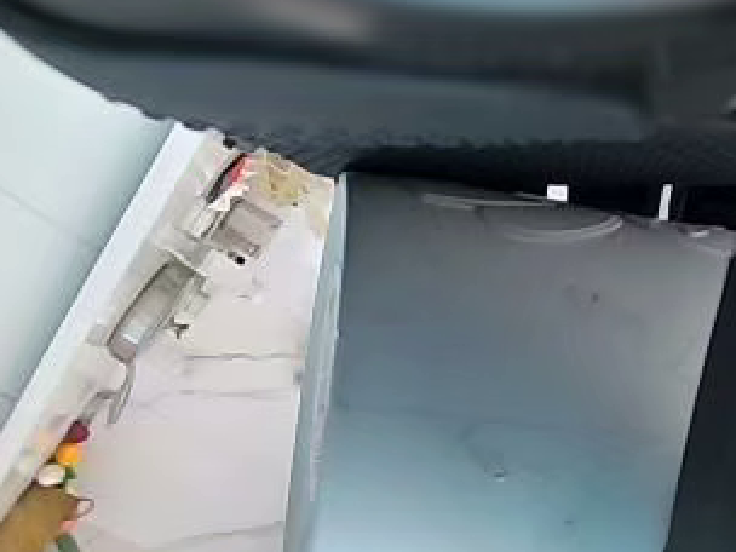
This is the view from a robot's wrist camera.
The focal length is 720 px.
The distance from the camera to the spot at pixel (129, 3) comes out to 5.7 cm.
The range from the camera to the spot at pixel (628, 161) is 8.3 cm.
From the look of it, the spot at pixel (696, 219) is 9.6 cm from the camera.
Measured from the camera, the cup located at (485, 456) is 8.2 cm away.
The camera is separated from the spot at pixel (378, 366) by 8.4 cm.
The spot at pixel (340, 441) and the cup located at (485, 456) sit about 1.7 cm from each other.
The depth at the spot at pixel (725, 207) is 9.4 cm.
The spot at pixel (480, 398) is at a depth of 8.3 cm.
